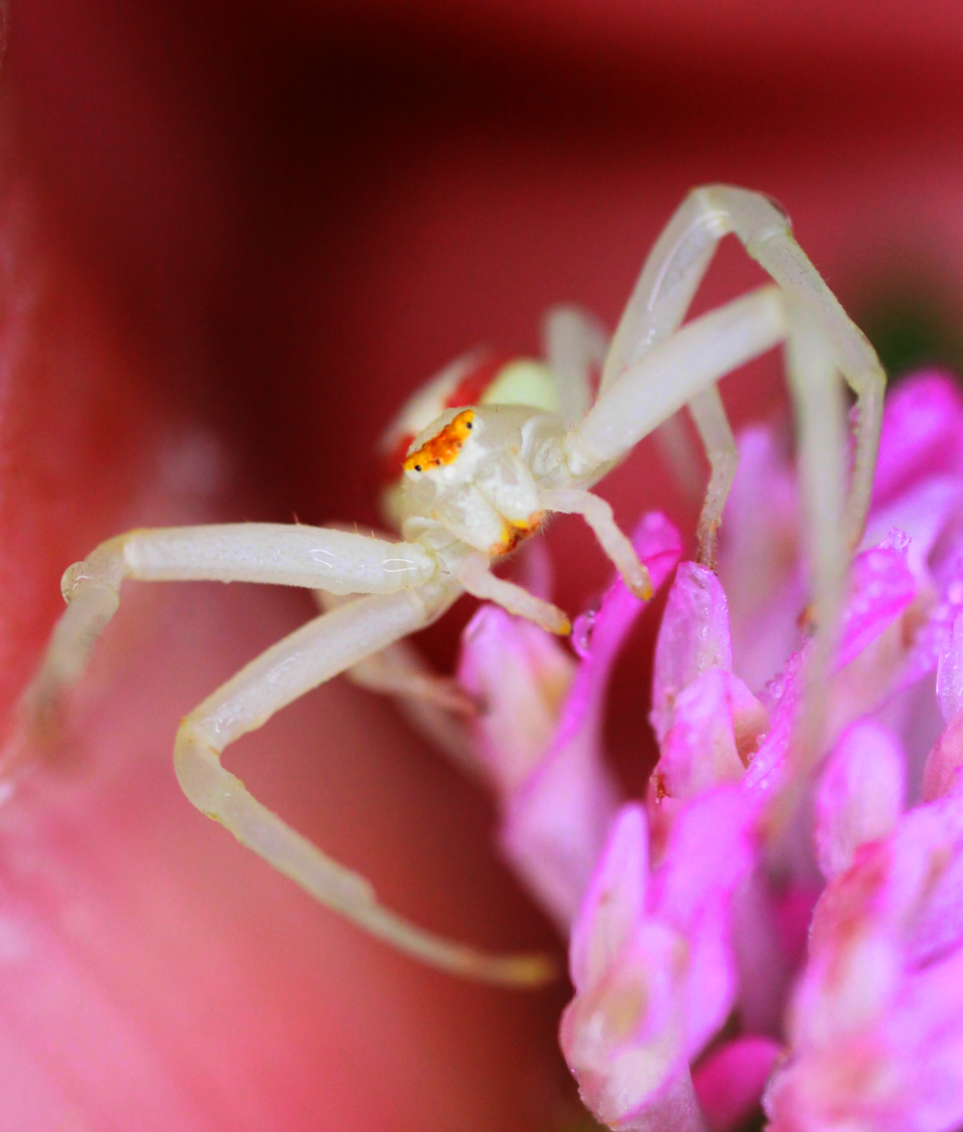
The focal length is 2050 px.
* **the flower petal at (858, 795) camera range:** 32 mm
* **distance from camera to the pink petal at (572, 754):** 38 mm
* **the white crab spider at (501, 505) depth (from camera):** 38 mm
